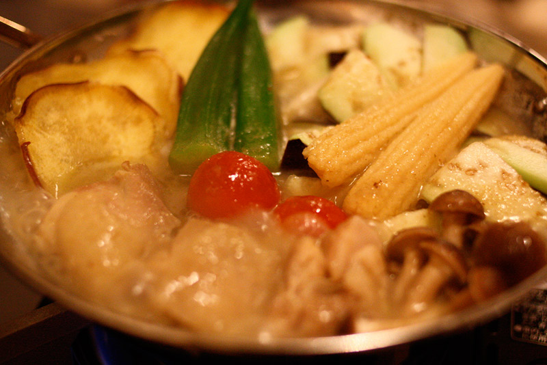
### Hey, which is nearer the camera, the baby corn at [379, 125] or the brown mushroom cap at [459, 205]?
The brown mushroom cap is nearer the lens.

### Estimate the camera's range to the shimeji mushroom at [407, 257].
It's 0.177 m away.

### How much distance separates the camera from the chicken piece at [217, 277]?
The camera is 0.168 m from the chicken piece at [217, 277].

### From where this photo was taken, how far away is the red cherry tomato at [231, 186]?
Close to 0.197 m.

